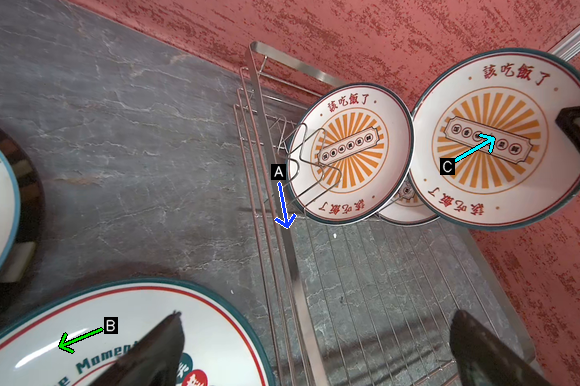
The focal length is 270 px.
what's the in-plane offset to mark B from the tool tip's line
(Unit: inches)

It needs 6.3 inches left and 3.2 inches down.

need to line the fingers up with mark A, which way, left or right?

That's left.

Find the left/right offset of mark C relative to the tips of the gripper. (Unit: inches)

Roughly 8.5 inches right for mark C.

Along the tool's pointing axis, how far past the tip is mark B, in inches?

Estimated 1.9 inches.

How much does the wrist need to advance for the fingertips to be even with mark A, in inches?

Roughly 4.4 inches ahead of the tips.

